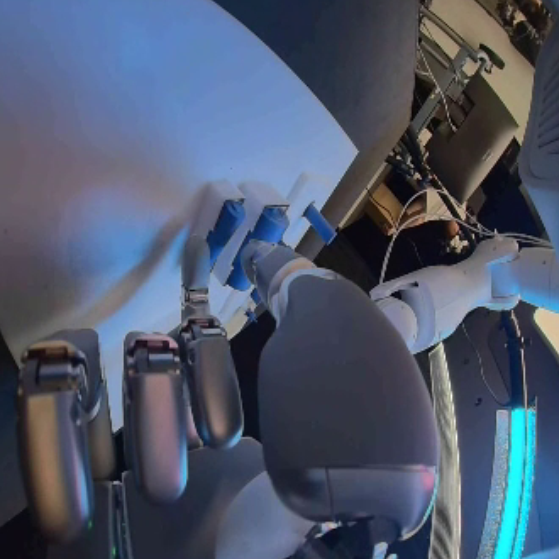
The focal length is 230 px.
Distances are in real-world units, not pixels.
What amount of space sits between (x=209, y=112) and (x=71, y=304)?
0.319ft

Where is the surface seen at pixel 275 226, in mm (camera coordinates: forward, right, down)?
(153, -2, -29)

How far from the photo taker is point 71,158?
5.0 centimetres

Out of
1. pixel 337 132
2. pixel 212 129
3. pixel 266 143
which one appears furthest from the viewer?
pixel 337 132

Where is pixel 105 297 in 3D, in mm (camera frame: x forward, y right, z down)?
(98, -92, 6)

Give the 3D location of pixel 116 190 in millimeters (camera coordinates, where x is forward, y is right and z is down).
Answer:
(72, -63, -30)

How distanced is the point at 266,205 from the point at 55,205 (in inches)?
4.65

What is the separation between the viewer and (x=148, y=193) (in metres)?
0.088

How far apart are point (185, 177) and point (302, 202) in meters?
0.160

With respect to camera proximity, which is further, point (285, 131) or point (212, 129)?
point (285, 131)

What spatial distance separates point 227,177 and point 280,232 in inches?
1.91

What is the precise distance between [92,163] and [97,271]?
0.152 feet

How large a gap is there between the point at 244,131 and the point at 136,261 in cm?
8.1

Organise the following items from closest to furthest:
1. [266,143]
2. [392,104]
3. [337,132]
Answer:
[266,143] → [337,132] → [392,104]

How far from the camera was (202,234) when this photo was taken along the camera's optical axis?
0.426ft

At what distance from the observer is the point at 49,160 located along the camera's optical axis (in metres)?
0.043

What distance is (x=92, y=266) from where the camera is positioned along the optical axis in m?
0.081

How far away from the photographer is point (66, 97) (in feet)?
0.127

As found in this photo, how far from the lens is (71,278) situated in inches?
2.87

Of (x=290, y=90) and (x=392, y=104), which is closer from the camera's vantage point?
(x=290, y=90)

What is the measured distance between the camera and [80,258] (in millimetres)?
73

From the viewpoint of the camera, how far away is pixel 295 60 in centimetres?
10.9
